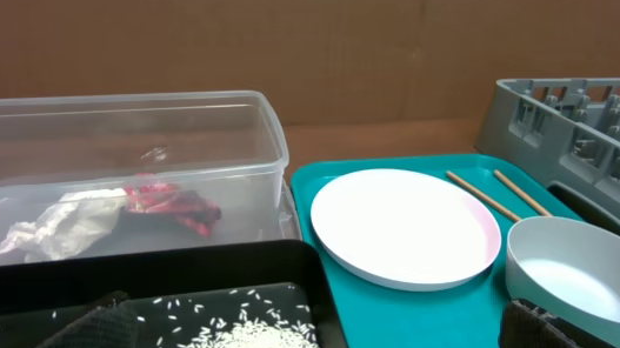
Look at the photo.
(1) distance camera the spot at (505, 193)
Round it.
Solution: Around 47 centimetres.
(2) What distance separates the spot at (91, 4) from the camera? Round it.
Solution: Around 50 centimetres.
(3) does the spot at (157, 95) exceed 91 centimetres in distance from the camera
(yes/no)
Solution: No.
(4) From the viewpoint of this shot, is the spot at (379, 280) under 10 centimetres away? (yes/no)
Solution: No.
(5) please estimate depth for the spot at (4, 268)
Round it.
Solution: Around 28 centimetres.
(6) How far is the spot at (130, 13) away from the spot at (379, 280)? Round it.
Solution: Around 47 centimetres.
